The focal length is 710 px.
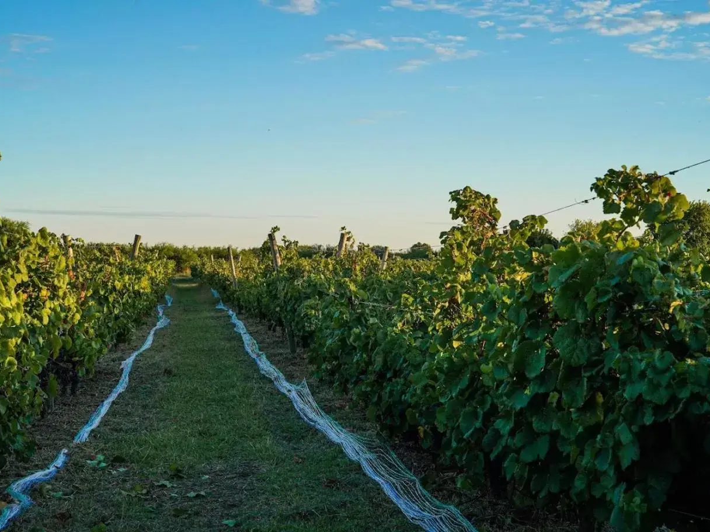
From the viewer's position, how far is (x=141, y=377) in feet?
32.6

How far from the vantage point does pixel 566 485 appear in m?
3.42

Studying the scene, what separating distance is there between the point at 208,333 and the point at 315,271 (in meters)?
4.24

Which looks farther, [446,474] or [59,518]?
[446,474]

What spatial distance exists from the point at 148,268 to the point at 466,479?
52.9 feet

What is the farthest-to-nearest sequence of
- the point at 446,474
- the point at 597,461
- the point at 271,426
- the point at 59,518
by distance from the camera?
the point at 271,426
the point at 446,474
the point at 59,518
the point at 597,461

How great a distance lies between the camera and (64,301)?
24.2ft

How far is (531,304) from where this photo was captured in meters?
3.38

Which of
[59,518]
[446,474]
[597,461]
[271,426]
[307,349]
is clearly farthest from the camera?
[307,349]

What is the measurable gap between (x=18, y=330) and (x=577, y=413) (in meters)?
3.85

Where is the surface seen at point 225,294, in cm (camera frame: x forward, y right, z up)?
(2652, -483, -108)

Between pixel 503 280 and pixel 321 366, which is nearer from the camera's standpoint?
pixel 503 280

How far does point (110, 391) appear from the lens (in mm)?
8978

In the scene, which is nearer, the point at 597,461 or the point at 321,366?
the point at 597,461

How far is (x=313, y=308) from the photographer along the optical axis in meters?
9.73

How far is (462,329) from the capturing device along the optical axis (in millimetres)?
4552

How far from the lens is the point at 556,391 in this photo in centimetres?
339

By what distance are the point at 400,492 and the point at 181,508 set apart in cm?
149

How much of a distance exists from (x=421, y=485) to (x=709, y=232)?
4622 millimetres

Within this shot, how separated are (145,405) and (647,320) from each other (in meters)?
6.44

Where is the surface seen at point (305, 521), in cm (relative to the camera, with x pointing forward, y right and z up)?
(452, -31, -162)

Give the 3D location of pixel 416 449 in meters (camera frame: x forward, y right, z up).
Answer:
(6.11, 0.52, -1.57)

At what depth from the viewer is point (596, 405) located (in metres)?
3.02
